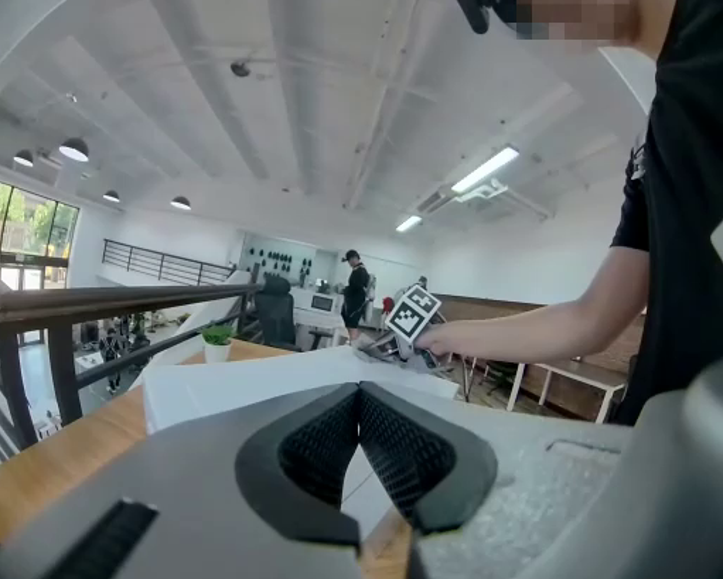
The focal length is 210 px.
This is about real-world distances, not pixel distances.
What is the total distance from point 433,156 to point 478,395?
3.844m

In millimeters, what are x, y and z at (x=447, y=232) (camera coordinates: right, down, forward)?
(2311, -1495, 5353)

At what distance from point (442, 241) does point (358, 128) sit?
146.77 inches

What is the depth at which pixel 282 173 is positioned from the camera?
479.6cm

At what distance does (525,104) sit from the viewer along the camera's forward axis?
152.7cm

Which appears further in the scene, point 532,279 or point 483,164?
point 532,279

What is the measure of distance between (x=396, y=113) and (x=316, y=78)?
118.2 centimetres

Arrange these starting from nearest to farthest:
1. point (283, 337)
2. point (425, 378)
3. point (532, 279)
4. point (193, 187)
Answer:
point (425, 378)
point (283, 337)
point (532, 279)
point (193, 187)

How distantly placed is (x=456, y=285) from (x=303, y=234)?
13.693ft

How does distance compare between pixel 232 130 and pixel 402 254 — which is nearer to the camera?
pixel 232 130

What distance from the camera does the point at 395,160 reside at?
3.459 meters

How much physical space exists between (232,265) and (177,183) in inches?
121.48

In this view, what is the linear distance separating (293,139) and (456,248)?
169.86 inches

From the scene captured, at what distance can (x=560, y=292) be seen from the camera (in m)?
2.463

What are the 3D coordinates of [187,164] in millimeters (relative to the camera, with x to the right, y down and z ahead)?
(-4727, -3283, 4266)

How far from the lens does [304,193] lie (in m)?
5.365

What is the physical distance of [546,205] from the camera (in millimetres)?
2732

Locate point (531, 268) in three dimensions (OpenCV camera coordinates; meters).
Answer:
(2.824, -0.312, 3.004)

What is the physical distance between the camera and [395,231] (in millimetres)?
5844

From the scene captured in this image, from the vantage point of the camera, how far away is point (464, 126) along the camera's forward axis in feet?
7.343

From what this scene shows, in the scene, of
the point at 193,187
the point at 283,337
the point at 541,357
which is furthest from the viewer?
the point at 193,187

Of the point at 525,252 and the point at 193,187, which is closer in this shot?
the point at 525,252

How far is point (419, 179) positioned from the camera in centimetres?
382.3
